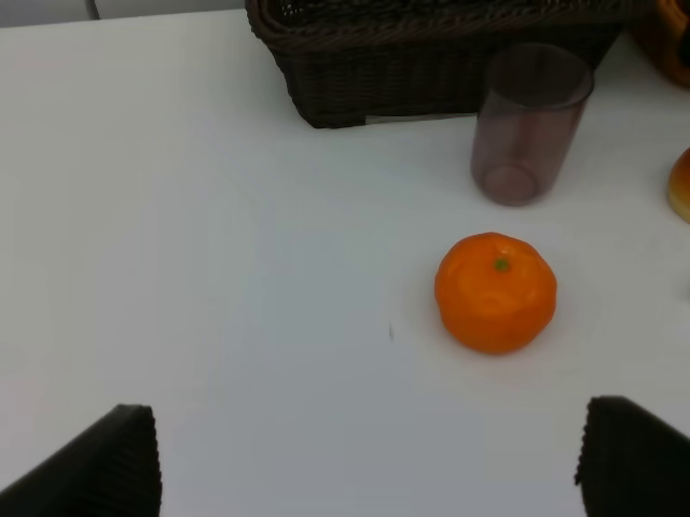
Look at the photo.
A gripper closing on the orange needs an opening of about 7 cm.
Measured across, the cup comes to 7 cm.
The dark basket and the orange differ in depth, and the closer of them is the orange.
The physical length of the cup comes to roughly 12 cm.
